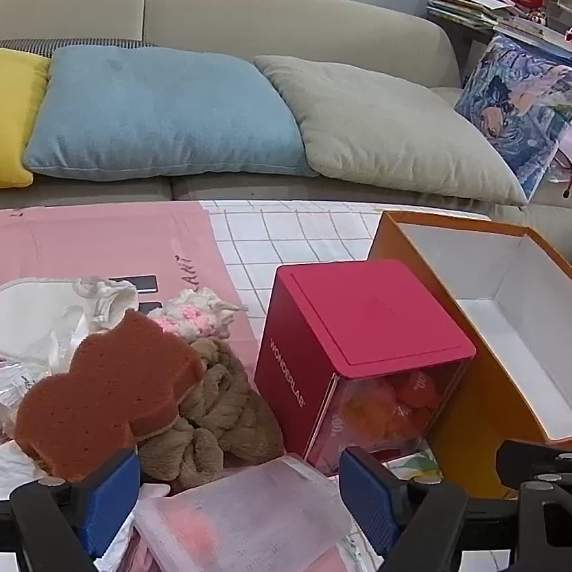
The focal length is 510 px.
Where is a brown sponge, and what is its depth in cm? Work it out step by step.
Position in the image: (127, 378)
Endpoints: (72, 359), (143, 438)
Apparent size = sqrt((143 - 72)**2 + (438 - 359)**2) = 106 px
True size ~ 6.7 cm
Depth = focal length * true size / apparent size = 510 * 6.7 / 106 = 32.2 cm
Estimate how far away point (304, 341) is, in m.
0.342
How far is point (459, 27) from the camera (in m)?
1.333
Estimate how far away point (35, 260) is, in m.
0.538
